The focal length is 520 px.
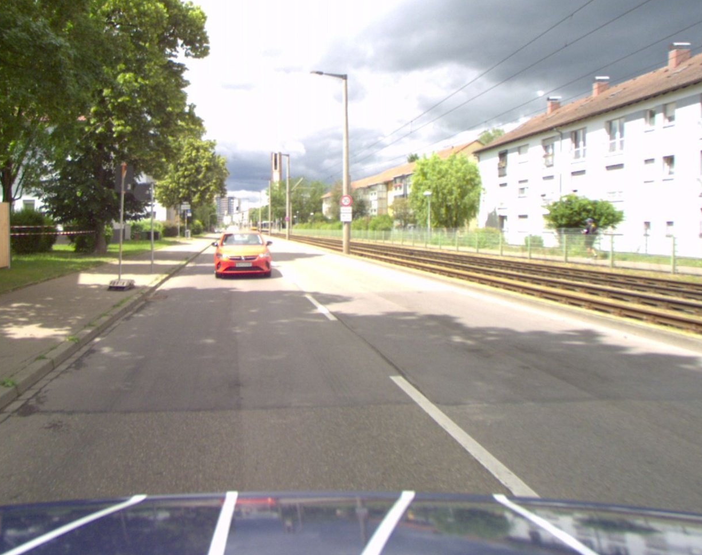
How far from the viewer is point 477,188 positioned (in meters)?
47.2

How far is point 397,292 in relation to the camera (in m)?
13.4

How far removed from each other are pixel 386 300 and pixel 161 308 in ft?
16.3

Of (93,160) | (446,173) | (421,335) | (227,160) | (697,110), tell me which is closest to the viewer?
(421,335)

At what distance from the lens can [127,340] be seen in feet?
24.4

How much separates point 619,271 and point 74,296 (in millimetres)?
17568

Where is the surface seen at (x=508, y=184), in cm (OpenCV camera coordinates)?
(1248, -803, 4807)

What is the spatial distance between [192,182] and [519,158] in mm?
38163

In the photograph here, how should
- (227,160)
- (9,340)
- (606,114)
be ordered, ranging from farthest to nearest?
(227,160) > (606,114) > (9,340)

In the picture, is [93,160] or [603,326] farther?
[93,160]

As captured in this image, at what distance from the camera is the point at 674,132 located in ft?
100

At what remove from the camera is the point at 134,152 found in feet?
77.3

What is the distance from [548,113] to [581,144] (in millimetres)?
12248

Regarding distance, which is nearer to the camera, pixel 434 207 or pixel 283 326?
pixel 283 326

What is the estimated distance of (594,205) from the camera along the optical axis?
30.8m

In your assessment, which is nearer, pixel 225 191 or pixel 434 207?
pixel 434 207

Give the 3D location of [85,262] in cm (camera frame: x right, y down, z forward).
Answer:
(-1038, -49, 1852)

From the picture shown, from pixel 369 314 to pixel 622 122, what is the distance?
30355mm

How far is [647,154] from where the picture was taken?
3246 centimetres

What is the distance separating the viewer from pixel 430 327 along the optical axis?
905 cm

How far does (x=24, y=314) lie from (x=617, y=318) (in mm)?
10840

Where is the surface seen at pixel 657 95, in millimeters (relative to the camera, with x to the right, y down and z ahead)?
(15304, -9621, 30934)

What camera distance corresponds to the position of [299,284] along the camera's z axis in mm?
15109
